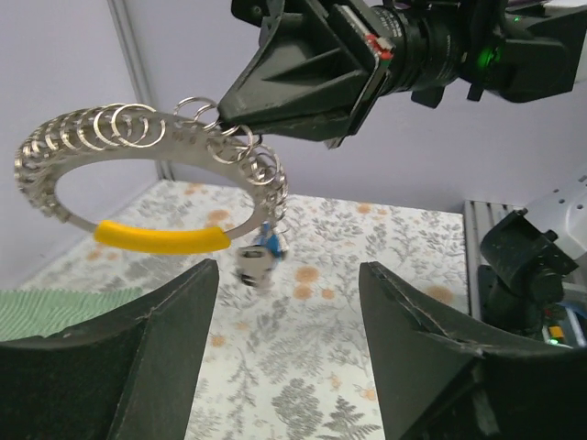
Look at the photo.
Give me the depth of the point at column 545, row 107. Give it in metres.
0.61 metres

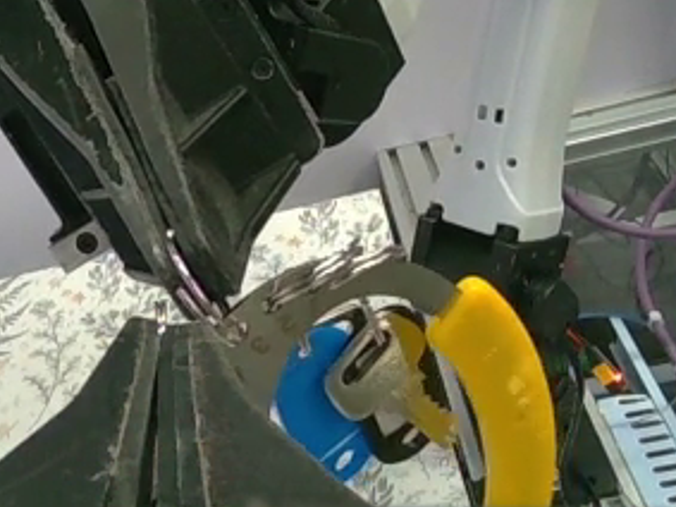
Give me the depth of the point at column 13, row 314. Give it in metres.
0.83 metres

